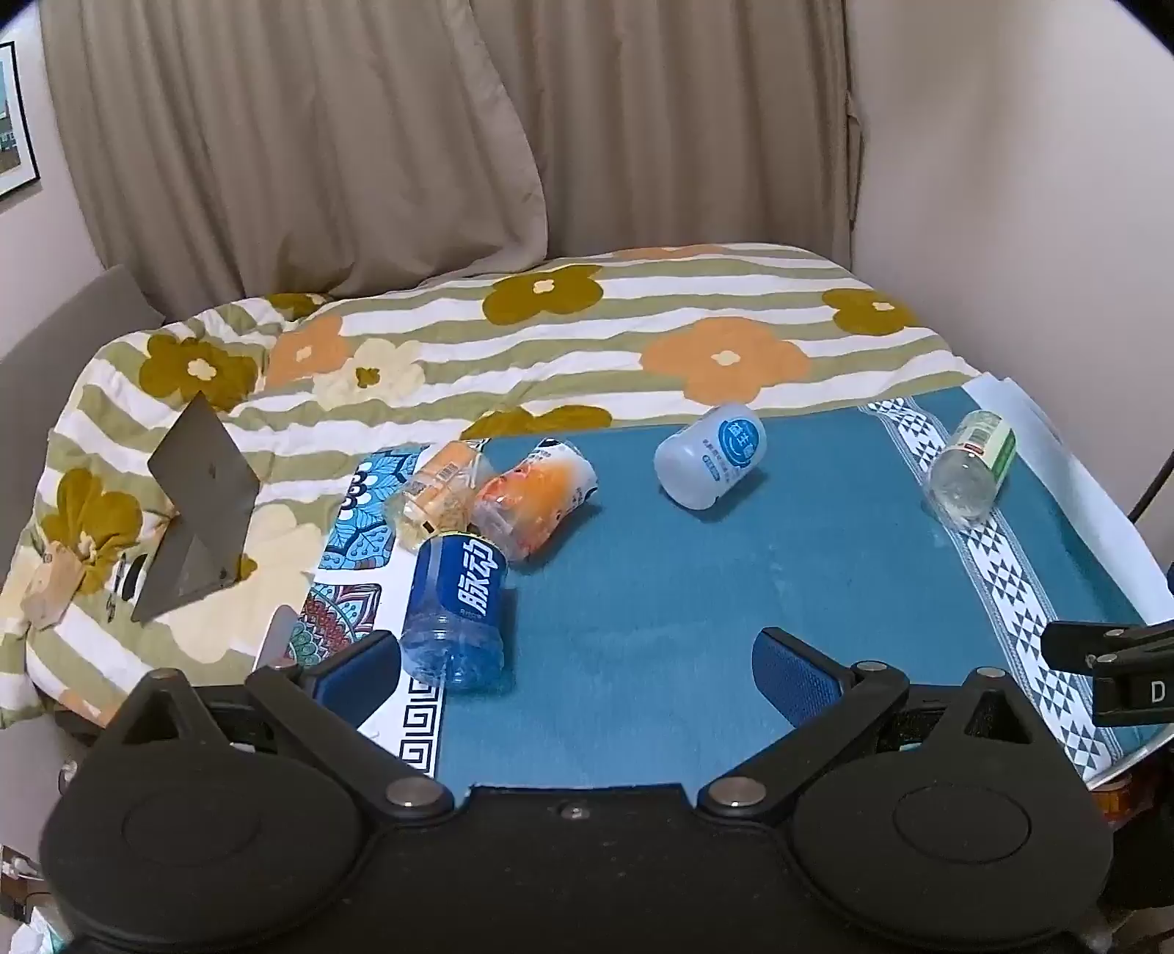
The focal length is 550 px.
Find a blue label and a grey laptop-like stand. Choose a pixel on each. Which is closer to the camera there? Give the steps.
Blue label: pixel (735, 435), depth ≈ 39.3 cm
Grey laptop-like stand: pixel (197, 465), depth ≈ 66.0 cm
Comparison: 39.3 < 66.0
Closer: blue label
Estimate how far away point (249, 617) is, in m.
0.621
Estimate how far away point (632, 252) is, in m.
1.302
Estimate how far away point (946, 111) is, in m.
0.714
